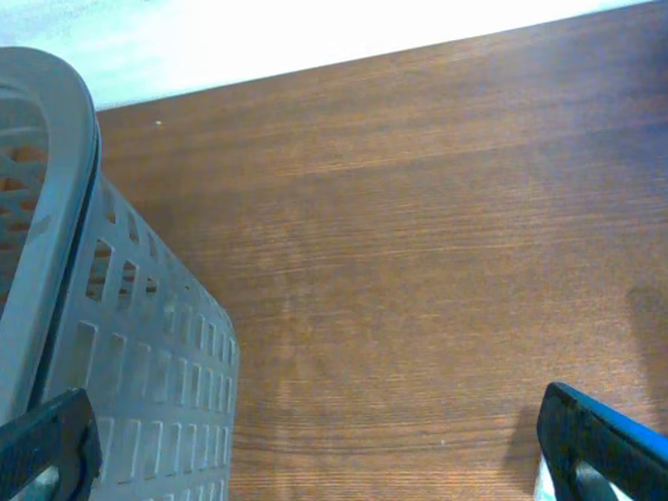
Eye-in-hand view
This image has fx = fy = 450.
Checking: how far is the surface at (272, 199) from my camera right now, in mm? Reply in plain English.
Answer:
Its depth is about 481 mm.
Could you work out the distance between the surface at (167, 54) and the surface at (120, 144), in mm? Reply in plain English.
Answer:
127 mm
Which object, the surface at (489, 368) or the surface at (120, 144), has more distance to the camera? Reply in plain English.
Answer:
The surface at (120, 144) sits farther back.
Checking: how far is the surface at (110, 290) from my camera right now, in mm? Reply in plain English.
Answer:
Around 200 mm.
